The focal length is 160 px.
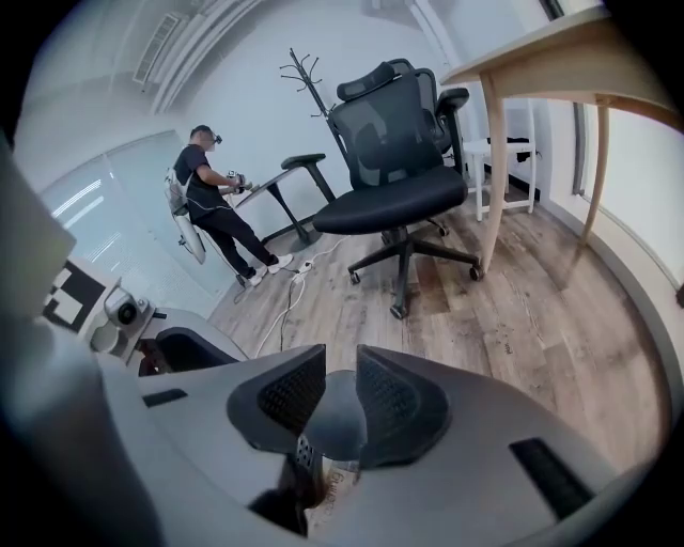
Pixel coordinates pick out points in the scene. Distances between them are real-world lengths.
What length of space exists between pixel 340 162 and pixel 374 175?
116.1 cm

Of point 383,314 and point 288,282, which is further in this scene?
point 288,282

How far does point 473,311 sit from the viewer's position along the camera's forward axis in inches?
20.36

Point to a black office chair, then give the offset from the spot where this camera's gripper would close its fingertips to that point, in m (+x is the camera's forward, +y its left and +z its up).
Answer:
(390,176), offset (0.610, -0.239, 0.509)

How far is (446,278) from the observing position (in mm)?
685

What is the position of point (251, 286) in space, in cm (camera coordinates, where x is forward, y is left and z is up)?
(154.6, 95.0, -18.0)

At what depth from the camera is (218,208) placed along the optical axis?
100.9 centimetres

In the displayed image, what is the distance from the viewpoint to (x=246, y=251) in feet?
7.368

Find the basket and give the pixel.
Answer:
(337,411)

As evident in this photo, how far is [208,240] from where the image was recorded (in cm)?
173.1

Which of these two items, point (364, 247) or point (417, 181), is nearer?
point (417, 181)

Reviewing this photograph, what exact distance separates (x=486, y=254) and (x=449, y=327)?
0.332 meters

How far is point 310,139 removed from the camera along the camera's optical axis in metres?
1.482

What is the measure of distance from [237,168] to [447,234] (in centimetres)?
247.9

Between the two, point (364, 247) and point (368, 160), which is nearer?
point (368, 160)

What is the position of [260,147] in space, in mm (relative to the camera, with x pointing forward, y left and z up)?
(1556, 1001, 1467)

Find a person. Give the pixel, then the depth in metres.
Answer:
[208, 204], 0.953 metres

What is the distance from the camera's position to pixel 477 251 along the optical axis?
0.703 m

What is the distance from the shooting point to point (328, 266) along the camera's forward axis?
3.929 ft

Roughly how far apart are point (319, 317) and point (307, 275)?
0.462 metres
